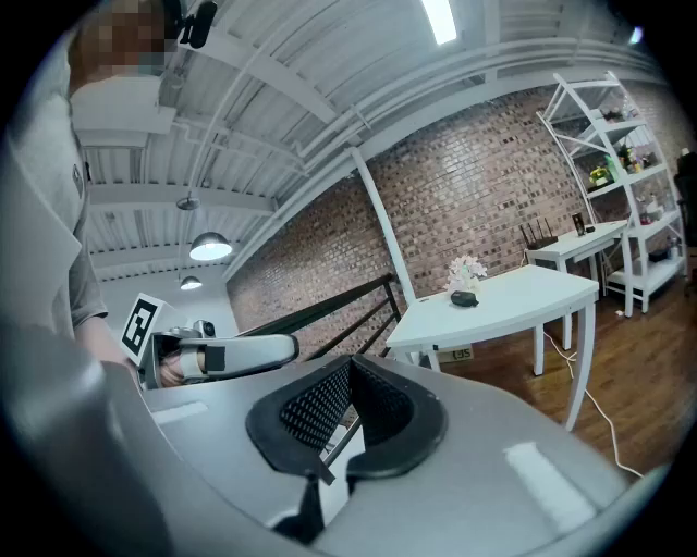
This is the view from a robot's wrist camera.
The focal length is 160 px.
In this image, the depth of the spot at (225, 244) is roughly 1.60 m.
In this photo, of the spot at (389, 190) and the spot at (358, 291), the more distant one is the spot at (389, 190).
The estimated depth of the spot at (456, 175) from the camera is 1.30 m.
Of the spot at (329, 270) and the spot at (496, 239), the one farther from the camera is the spot at (329, 270).
The camera's distance to the spot at (465, 370) comes out to 1.12 m.
Straight-line distance, the spot at (465, 370) to the spot at (225, 244): 2.72 m.
